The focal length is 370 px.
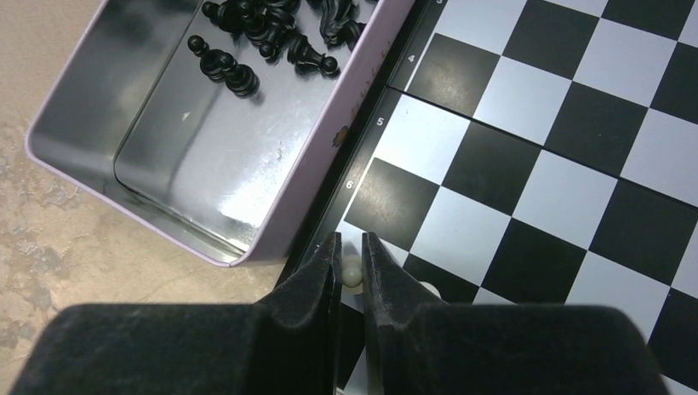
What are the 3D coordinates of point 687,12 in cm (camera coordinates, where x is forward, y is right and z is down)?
(15.2, 14.2, -7.7)

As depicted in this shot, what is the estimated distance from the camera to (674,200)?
0.463 feet

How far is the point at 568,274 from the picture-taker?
143 mm

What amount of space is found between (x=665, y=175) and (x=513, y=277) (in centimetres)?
7.2

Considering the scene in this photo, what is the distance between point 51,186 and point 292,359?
8.98 inches

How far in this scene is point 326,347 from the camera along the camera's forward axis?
0.079m

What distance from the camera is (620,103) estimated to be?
150 mm

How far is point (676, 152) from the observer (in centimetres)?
14.4

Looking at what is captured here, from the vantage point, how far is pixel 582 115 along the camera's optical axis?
0.499 ft

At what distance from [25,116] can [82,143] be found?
3.12 inches

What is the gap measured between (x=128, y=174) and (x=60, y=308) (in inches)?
3.14

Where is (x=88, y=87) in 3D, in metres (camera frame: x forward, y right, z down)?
(0.171, -0.119, -0.051)

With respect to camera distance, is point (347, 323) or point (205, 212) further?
point (205, 212)

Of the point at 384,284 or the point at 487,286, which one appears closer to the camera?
the point at 384,284

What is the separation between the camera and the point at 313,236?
164mm

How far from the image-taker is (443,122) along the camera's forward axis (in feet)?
0.531

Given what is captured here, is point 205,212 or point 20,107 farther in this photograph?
point 20,107

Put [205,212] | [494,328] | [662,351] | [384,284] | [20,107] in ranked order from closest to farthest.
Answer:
[494,328], [384,284], [662,351], [205,212], [20,107]

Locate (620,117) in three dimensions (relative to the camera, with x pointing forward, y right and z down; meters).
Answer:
(0.149, 0.112, -0.033)

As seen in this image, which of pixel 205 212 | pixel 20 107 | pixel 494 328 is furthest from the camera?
pixel 20 107

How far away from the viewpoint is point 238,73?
7.36 inches
